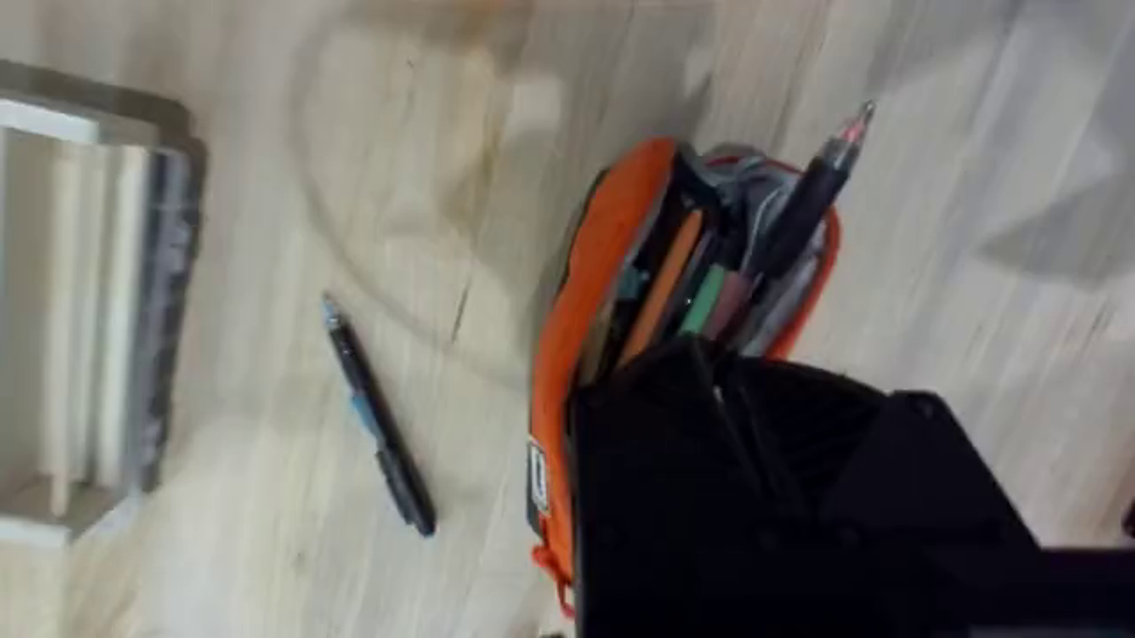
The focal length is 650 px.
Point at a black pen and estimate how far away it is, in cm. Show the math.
Pixel: (403, 481)
Opposite edges: (323, 295), (427, 535)
Size in pixels = √((427 - 323)² + (535 - 295)²) = 262 px
Physical size ≈ 14.3 cm
Depth = focal length × physical size / size in pixels = 650 × 14.3 / 262 = 35.5 cm
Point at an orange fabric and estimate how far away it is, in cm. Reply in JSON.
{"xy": [632, 186], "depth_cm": 24.7}
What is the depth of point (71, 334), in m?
0.284
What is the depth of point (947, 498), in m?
0.130
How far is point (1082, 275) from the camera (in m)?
0.344
